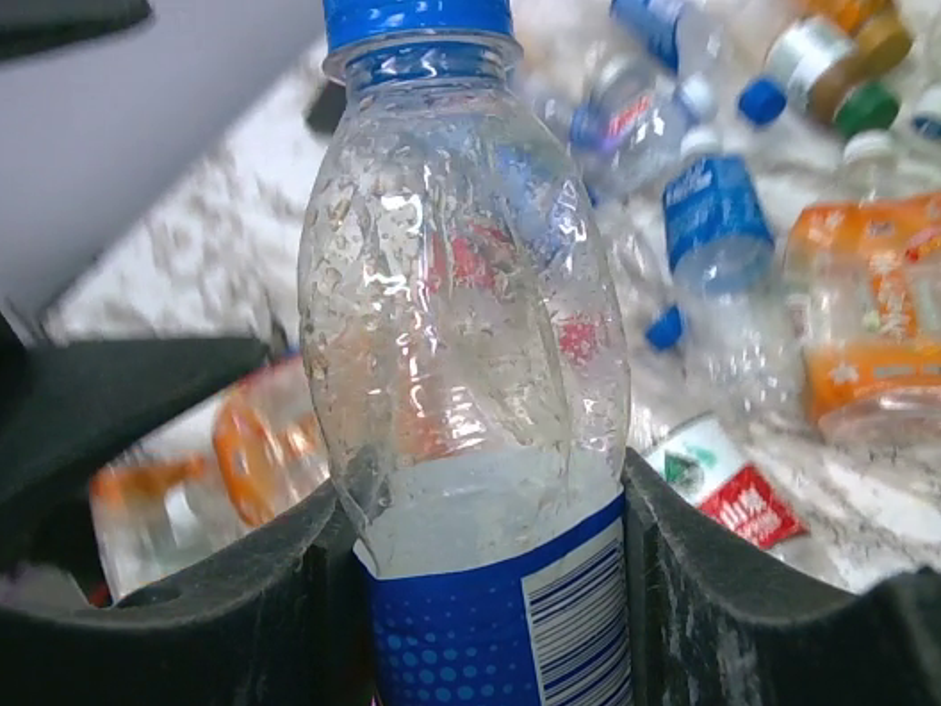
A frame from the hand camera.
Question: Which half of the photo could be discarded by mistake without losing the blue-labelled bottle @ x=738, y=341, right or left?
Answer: left

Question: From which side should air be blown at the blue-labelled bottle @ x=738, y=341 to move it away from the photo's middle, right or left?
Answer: left

